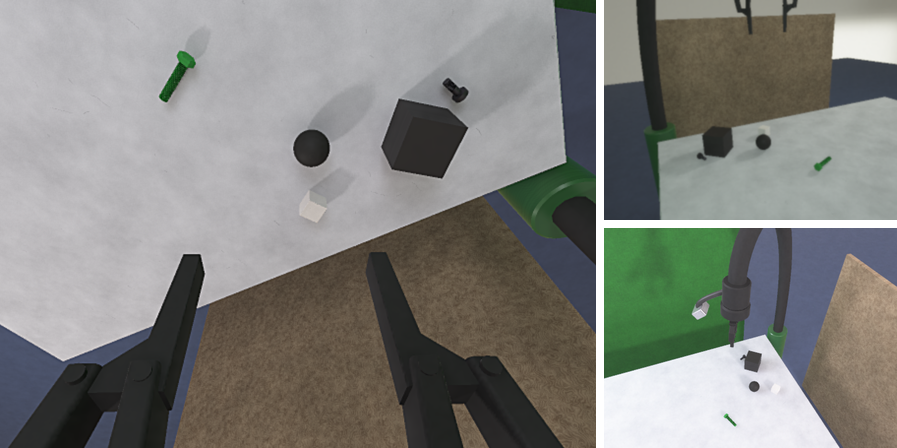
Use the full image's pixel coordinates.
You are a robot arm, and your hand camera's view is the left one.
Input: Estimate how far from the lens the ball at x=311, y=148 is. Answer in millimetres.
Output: The depth is 352 millimetres.
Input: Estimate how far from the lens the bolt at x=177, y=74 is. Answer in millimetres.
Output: The depth is 332 millimetres.
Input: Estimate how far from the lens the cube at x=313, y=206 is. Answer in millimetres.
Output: The depth is 410 millimetres.
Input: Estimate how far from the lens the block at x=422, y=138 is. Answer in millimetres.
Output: The depth is 329 millimetres.
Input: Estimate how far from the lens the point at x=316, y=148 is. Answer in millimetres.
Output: The depth is 352 millimetres.
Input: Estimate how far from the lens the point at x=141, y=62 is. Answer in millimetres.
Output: The depth is 337 millimetres.
